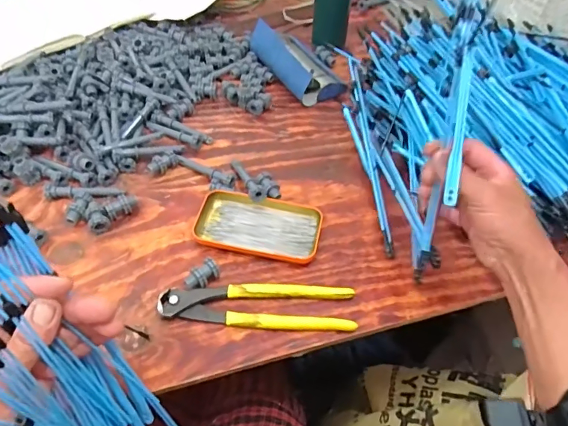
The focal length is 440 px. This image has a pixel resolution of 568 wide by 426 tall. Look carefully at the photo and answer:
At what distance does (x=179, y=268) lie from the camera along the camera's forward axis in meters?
0.507

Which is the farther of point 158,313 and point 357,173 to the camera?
point 357,173

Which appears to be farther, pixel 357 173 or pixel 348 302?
pixel 357 173

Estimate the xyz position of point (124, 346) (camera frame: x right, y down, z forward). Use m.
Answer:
(-0.160, 0.134, 0.445)

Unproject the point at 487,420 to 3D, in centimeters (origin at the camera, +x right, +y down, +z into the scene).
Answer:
(15.7, 16.1, 34.2)

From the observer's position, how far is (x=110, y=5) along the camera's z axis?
881 millimetres

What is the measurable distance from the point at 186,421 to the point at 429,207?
48.4cm

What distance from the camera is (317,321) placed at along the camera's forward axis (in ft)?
1.513

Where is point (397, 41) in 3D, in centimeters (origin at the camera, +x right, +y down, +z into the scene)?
(15.9, -24.0, 61.9)

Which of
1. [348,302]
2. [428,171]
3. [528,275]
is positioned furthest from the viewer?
[348,302]

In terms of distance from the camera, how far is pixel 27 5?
854 millimetres

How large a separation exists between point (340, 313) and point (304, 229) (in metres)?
0.109

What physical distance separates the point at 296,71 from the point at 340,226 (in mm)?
272

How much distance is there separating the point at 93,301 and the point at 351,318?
269mm

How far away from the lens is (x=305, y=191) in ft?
1.921

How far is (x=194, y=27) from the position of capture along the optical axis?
79.0 centimetres

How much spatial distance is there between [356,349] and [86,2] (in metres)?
0.952

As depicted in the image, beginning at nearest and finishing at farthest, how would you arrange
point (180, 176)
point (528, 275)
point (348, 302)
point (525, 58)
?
point (528, 275)
point (348, 302)
point (180, 176)
point (525, 58)

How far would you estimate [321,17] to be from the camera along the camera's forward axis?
0.744 m

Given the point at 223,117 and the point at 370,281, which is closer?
the point at 370,281

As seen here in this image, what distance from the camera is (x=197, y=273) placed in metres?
0.477

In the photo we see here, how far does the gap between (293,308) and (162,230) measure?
18.5 cm

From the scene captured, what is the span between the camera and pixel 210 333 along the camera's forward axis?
0.456 metres
